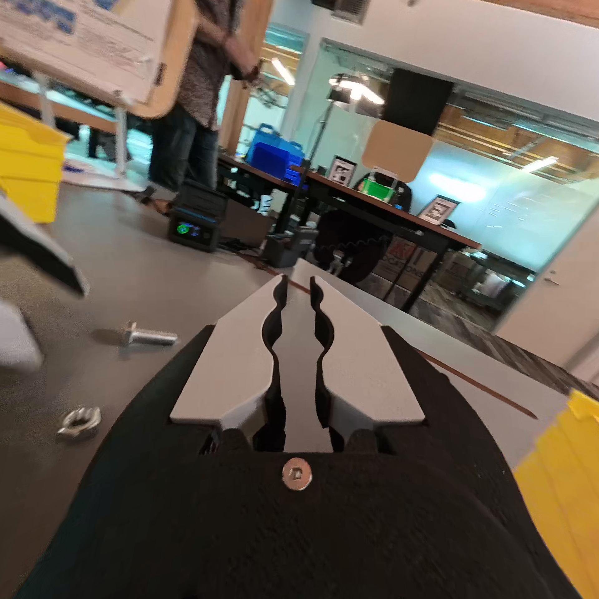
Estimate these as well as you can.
What distance separates the spot at (x=537, y=274) from the camera in feet? Roughly is fine. Just the number.
=> 10
camera to the spot at (x=460, y=278) distance pls
(in feet) Roughly is fine. Just the number.
=> 12
the spot at (x=233, y=203) further from lens than the spot at (x=369, y=97)
(yes/no)
=> No.
Which is closest to the camera between the spot at (x=479, y=193) and the spot at (x=356, y=222)?
=> spot at (x=356, y=222)
For this image, determine the depth of the spot at (x=469, y=338). (in feet) Roughly is fine. Just the number.
=> 9
The spot at (x=537, y=274) to the spot at (x=233, y=203), how far in feet? Roughly is fine. Just the number.
=> 13
